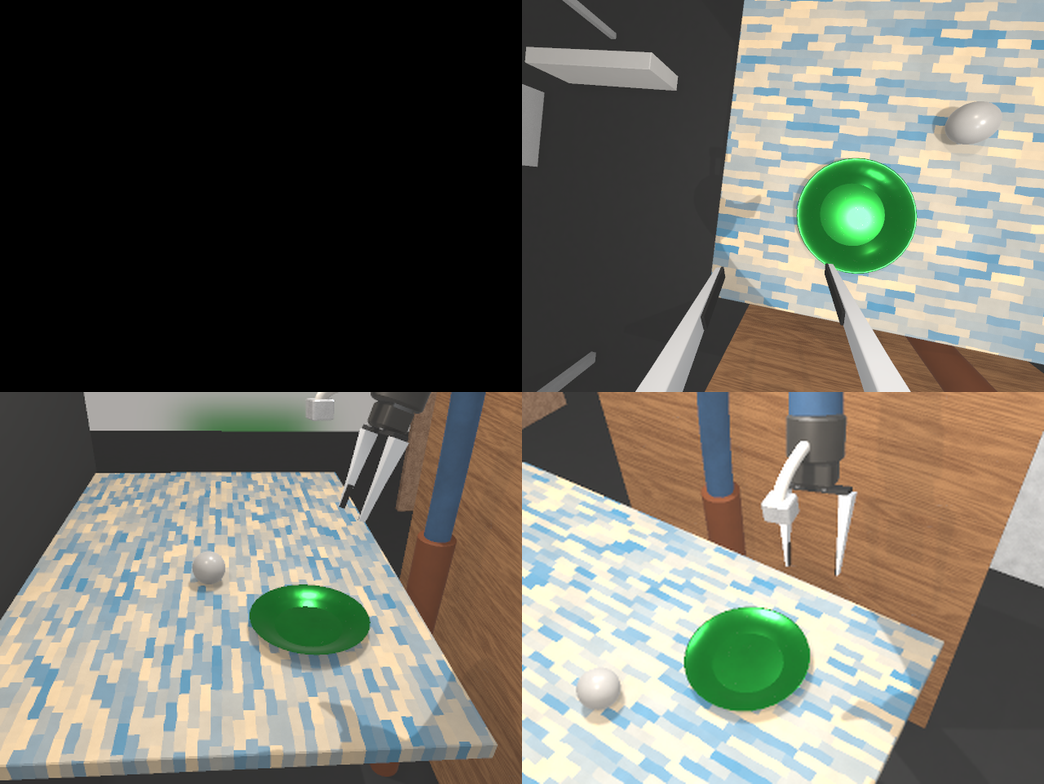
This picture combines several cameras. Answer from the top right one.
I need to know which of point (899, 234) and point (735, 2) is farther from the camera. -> point (735, 2)
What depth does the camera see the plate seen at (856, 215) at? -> ~36.3 cm
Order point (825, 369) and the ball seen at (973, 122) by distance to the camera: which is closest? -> the ball seen at (973, 122)
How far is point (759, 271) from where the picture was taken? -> ~39.2 cm
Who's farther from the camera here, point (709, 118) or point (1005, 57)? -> point (709, 118)
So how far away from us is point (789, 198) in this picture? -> ~38.2 cm
